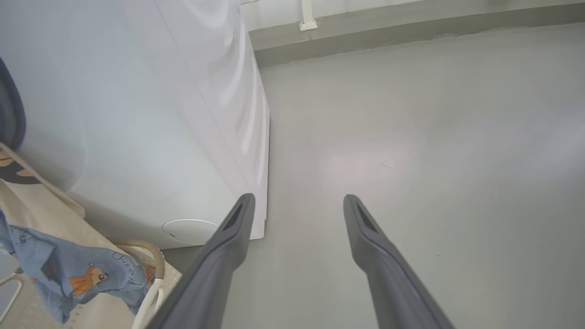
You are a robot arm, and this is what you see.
> Which one is less deep in the scene, the surface at (473, 229) or the surface at (98, 96)?
(a) the surface at (473, 229)
(b) the surface at (98, 96)
(b) the surface at (98, 96)
> Which sits closer to the camera, the surface at (321, 77) or the surface at (537, 160), in this frame?
(a) the surface at (321, 77)
(b) the surface at (537, 160)
(b) the surface at (537, 160)
> Hey, which is nearer the camera, the surface at (492, 137) or the surface at (392, 210)?
(a) the surface at (392, 210)
(b) the surface at (492, 137)
(a) the surface at (392, 210)
> What's the range from the camera to the surface at (256, 38)?
(a) 16 inches
(b) 64 inches
(c) 40 inches
(d) 25 inches
(c) 40 inches
> Estimate how far the surface at (492, 137) lies from the surface at (321, 77) in the physical scene.
(a) 13 inches
(b) 23 inches
(c) 67 inches
(d) 39 inches
(b) 23 inches
> If you measured straight from the surface at (473, 229) to the surface at (537, 160) with a ruler, what would you get?
(a) 6 inches
(b) 4 inches
(c) 17 inches
(d) 10 inches
(d) 10 inches
